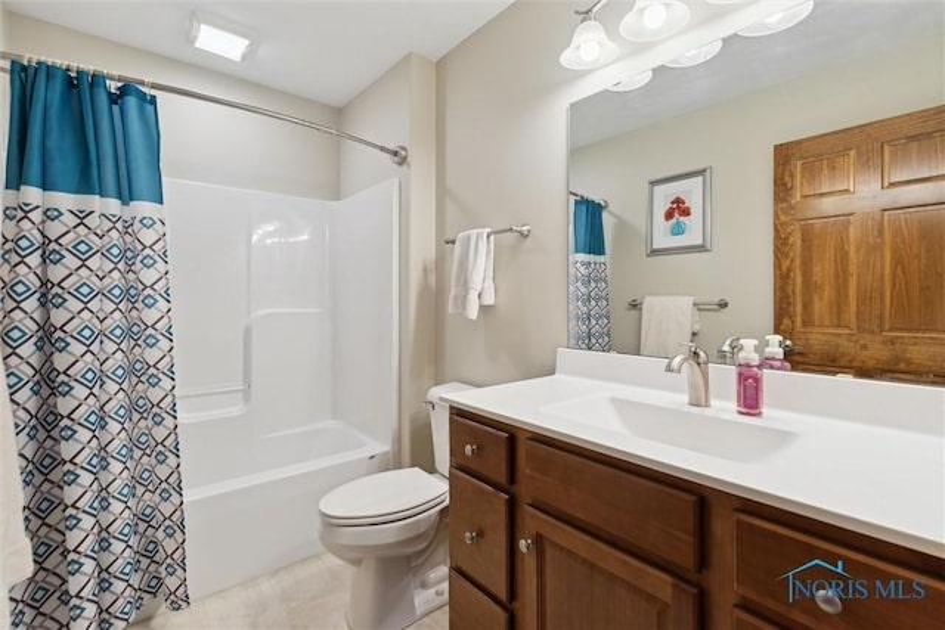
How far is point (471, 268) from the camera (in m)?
1.781
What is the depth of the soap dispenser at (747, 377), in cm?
102.0
